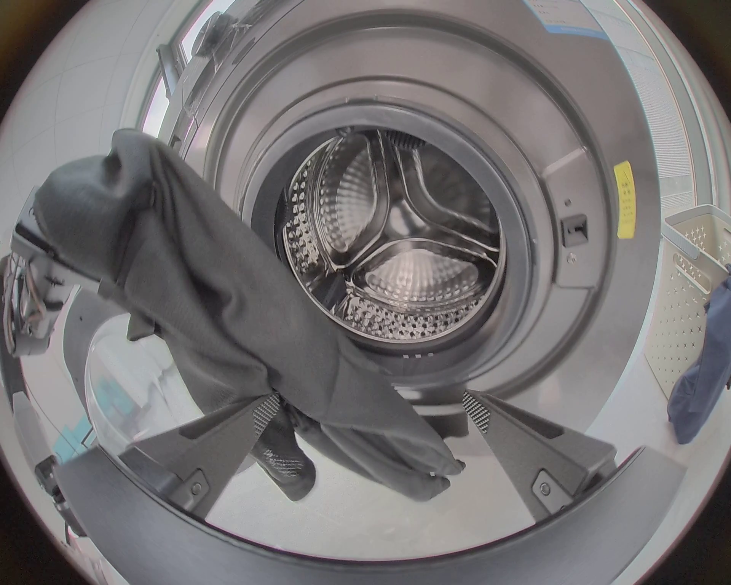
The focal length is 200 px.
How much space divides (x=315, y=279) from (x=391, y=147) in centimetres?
36.8

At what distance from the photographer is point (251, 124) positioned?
0.455 feet

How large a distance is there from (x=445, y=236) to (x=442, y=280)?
110 millimetres

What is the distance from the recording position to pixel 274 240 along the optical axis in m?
0.268

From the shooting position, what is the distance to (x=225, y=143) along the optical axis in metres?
0.154

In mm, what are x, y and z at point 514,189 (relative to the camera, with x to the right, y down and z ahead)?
(99, -68, 103)

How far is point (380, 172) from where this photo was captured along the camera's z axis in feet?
1.260

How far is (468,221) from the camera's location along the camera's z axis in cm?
37.7

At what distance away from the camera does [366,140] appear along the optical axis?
0.367 meters

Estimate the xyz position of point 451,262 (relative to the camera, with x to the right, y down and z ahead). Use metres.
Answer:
(0.203, -0.070, 0.443)

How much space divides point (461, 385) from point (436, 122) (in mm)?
269

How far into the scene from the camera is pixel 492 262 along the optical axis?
1.315 ft

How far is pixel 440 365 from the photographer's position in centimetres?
23.2

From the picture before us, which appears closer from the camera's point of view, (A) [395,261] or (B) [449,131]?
(B) [449,131]

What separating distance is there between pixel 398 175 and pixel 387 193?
45 mm

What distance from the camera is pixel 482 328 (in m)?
0.215

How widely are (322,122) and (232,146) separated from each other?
4.70 inches

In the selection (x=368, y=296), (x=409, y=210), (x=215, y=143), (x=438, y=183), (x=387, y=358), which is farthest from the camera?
(x=368, y=296)

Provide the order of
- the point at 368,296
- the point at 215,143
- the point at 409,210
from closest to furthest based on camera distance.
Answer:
the point at 215,143 < the point at 409,210 < the point at 368,296

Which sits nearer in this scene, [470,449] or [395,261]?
[470,449]

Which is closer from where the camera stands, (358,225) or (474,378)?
(474,378)

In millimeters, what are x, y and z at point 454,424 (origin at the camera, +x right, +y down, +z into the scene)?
(141, 211, 262)

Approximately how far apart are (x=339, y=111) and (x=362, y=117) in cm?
1.9
